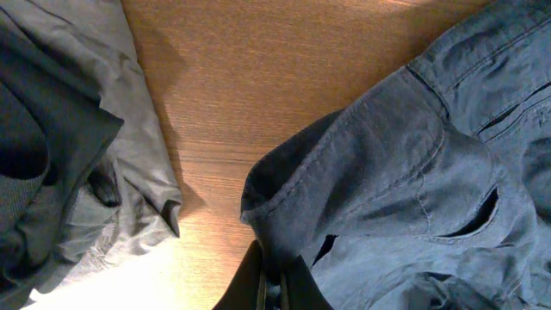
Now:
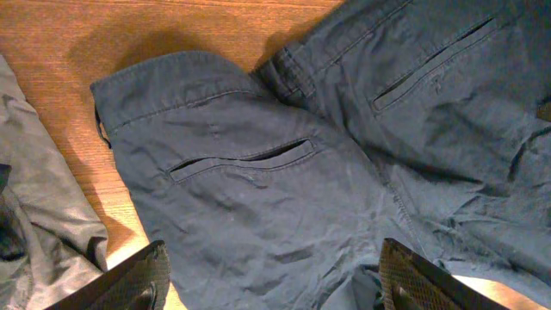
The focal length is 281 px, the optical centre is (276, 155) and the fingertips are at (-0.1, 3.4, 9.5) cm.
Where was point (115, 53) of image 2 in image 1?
[224, 28]
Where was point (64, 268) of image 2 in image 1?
[144, 223]
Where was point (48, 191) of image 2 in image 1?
[141, 150]
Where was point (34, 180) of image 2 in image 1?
[131, 137]
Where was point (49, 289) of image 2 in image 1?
[130, 240]
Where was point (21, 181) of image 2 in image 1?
[120, 136]
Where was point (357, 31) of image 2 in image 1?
[477, 56]
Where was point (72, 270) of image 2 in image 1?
[150, 227]
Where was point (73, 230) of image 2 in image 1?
[155, 190]
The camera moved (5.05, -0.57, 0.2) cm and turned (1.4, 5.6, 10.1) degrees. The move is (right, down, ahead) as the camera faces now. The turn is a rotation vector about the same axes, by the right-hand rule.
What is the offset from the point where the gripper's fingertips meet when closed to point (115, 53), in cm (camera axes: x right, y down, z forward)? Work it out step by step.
Same point in image 1: (224, 28)
Lens distortion: small
Without the rotation = (224, 28) rotated by (-1.4, -5.6, -10.1) degrees = (174, 47)
Shift in x = 174 - 115 = 59 px
Pixels from centre = 174 - 276 = -102 px
Depth = (focal length * move right - pixels from centre * move ahead) / shift = (281 * 5.05 - (-102) * 0.2) / 59 = (1419.05 - (-20.4)) / 59 = 1439.45 / 59 = 24.4 cm
Right of the camera ≈ -14.2 cm
Down from the camera ≈ -9.0 cm
Offset = (right, down, depth) - fingertips = (-14.2, -9.0, 24.4) - (-0.1, 3.4, 9.5) = (-14.1, -12.4, 14.9) cm
If I closed now, would that point be between the fingertips? no
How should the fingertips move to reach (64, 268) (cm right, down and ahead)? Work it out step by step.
Same point in image 1: (144, 223)
Lens distortion: small
Without the rotation = (144, 223) rotated by (-1.4, -5.6, -10.1) degrees = (124, 260)
Shift in x = 124 - 64 = 60 px
Pixels from centre = 124 - 276 = -152 px
Depth = (focal length * move right - pixels from centre * move ahead) / shift = (281 * 5.05 - (-152) * 0.2) / 60 = (1419.05 - (-30.4)) / 60 = 1449.45 / 60 = 24.2 cm
Right of the camera ≈ -18.6 cm
Down from the camera ≈ 9.9 cm
Offset = (right, down, depth) - fingertips = (-18.6, 9.9, 24.2) - (-0.1, 3.4, 9.5) = (-18.5, 6.5, 14.7) cm
If I closed now, would that point be between the fingertips? no
